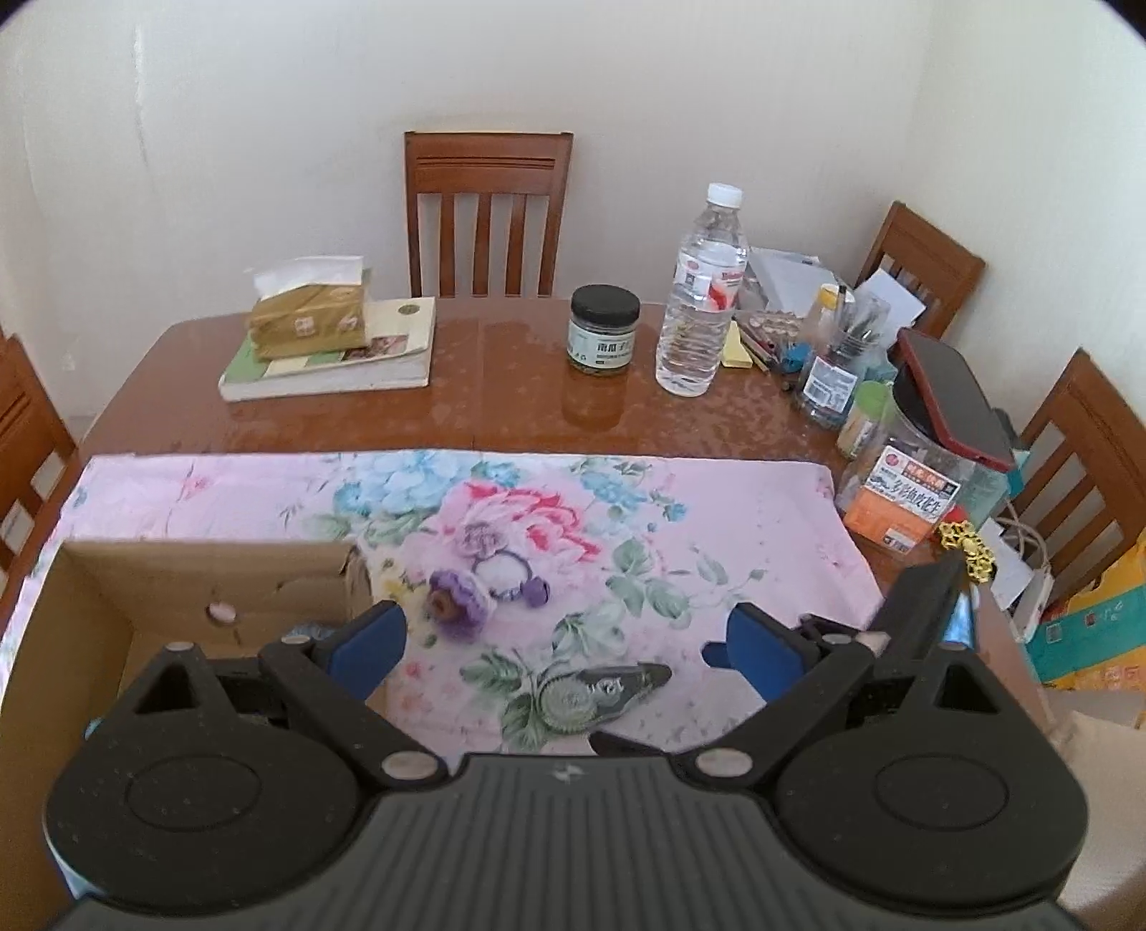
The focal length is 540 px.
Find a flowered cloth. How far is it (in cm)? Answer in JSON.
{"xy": [753, 531], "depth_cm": 42.2}
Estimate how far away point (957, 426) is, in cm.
30.3
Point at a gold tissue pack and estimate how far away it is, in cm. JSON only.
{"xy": [307, 316], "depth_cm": 48.2}
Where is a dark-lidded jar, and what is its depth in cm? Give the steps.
Position in the image: (604, 330)
Edge pixels: (568, 325), (634, 333)
Apparent size = √((634 − 568)² + (333 − 325)²) = 66 px
Real size ≈ 6.9 cm
Distance from the camera = focal length × real size ÷ apparent size = 540 × 6.9 ÷ 66 = 56.5 cm
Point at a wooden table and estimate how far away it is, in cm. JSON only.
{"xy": [501, 402], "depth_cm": 51.7}
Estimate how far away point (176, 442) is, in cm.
44.1
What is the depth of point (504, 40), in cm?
87.3
